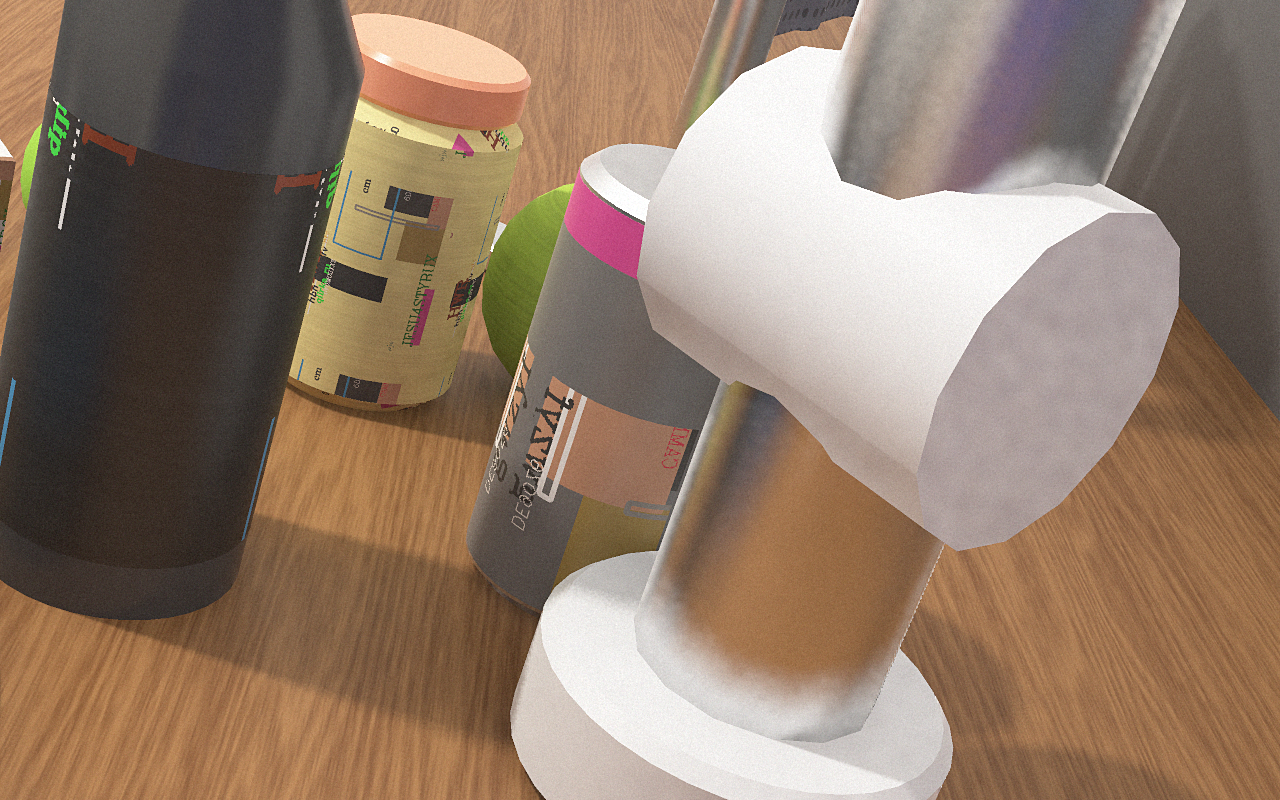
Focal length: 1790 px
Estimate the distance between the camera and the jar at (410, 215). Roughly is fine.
The depth is 0.53 m.

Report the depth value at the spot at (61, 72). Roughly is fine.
I'd estimate 0.39 m.

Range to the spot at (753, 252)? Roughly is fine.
0.37 m.

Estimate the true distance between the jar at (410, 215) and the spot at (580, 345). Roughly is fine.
Roughly 0.10 m in a straight line.

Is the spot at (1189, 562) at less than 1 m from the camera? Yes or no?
yes

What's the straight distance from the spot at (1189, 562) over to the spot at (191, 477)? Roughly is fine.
roughly 0.40 m

